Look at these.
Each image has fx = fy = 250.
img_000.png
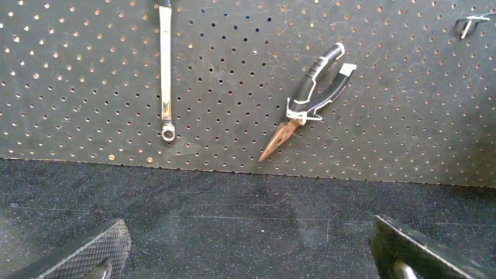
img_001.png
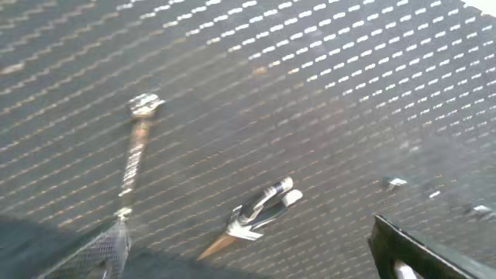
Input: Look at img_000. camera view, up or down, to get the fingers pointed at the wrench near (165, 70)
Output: up
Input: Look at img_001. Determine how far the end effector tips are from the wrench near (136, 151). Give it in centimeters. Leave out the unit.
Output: 26
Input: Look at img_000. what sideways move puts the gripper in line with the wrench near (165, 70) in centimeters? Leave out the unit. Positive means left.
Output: +10
